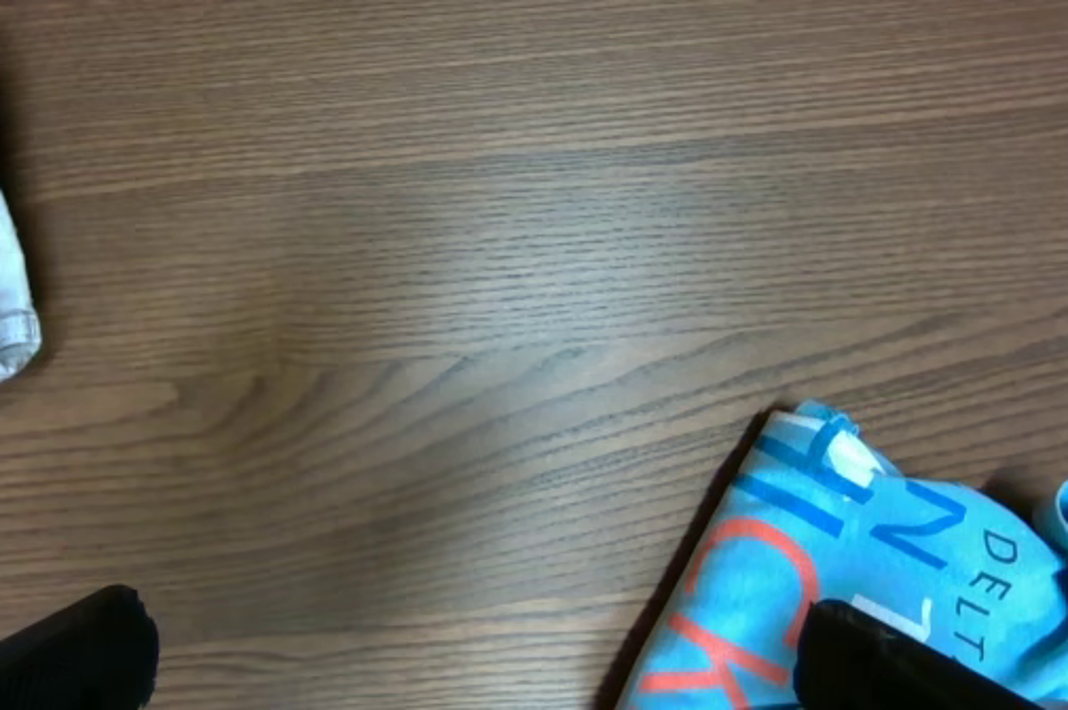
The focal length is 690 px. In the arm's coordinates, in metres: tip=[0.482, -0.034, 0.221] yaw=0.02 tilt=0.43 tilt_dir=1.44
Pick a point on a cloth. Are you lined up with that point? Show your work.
Cloth: pixel (1016, 592)
Going straight down, the gripper lands at: (439, 441)
Offset right in the picture ≈ 0.243 m
Offset up in the picture ≈ -0.060 m
Picture right, in the arm's axes = (cos(yaw), sin(yaw)) = (cos(0.02), sin(0.02)) = (1.000, 0.020)
Picture up, in the arm's axes = (-sin(yaw), cos(yaw)) = (-0.020, 1.000)
Move = offset right × picture right + offset up × picture up = 0.243 × (1.000, 0.020) + (-0.060) × (-0.020, 1.000) = (0.244, -0.055) m
New position = tip + move = (0.482, -0.034) + (0.244, -0.055) = (0.726, -0.089) m
Length of the move = √(0.244² + (-0.055)²) = 0.250 m
Lined up (within 0.02 m)? 0.250 ≥ 0.02, so no
